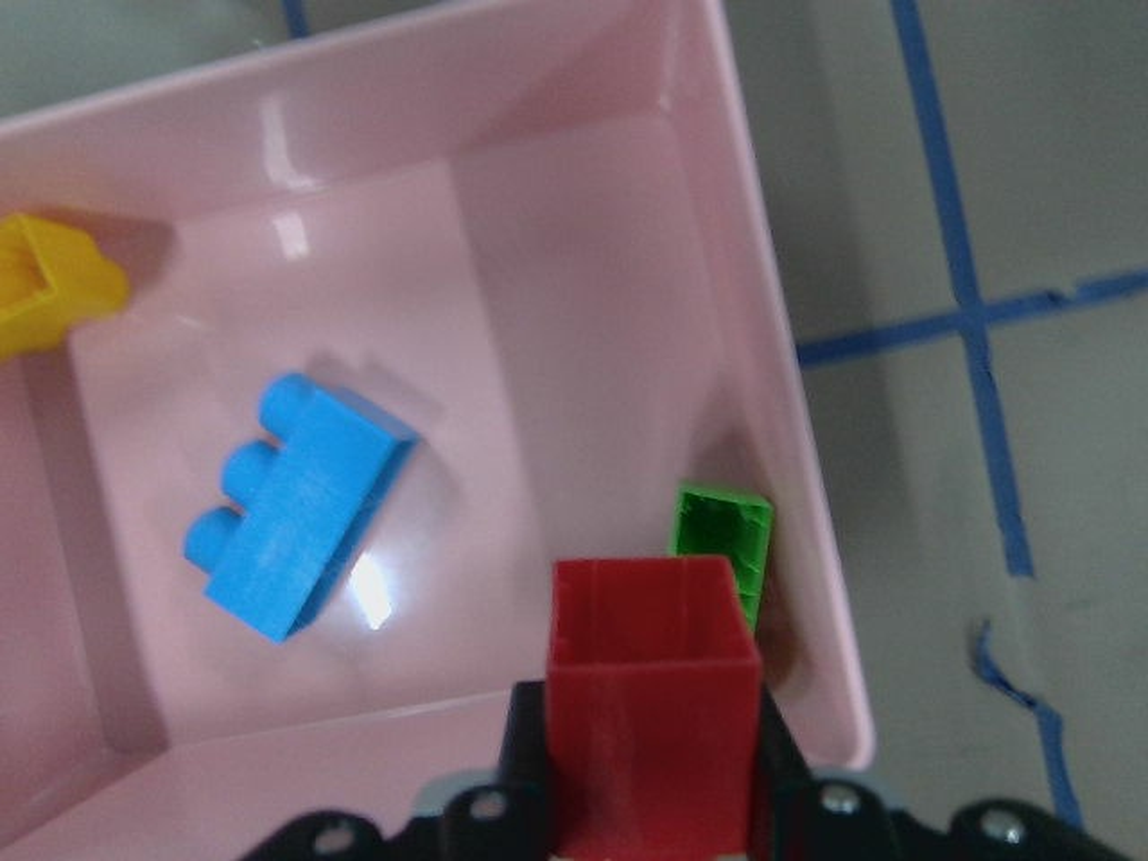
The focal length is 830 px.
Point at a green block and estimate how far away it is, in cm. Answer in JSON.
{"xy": [720, 521], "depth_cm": 31.6}
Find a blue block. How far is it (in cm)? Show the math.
Location: (309, 494)
Endpoints: (230, 608), (353, 396)
Apparent span = √((353 - 230)² + (608 - 396)²) = 245 px
True span ≈ 9.5 cm
Depth = focal length · true span / apparent span = 830 · 9.5 / 245 = 32.2 cm
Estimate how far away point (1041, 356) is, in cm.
32.7
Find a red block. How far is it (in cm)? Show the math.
Location: (678, 673)
Endpoints: (546, 708), (757, 708)
Apparent span = 757 - 546 = 211 px
True span ≈ 3.1 cm
Depth = focal length · true span / apparent span = 830 · 3.1 / 211 = 12.2 cm
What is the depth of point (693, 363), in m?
0.337
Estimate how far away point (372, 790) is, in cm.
29.5
